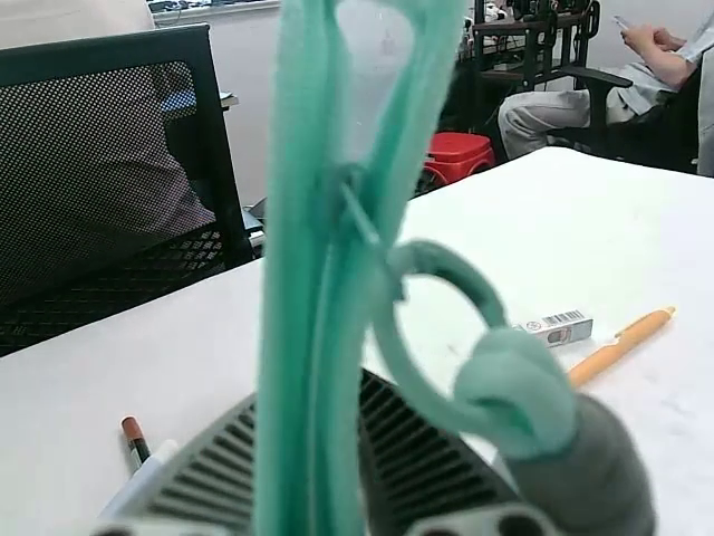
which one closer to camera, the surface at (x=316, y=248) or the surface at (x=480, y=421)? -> the surface at (x=316, y=248)
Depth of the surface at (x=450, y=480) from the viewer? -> about 84 mm
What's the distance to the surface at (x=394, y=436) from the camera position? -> about 96 mm
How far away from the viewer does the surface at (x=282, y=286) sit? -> about 76 mm
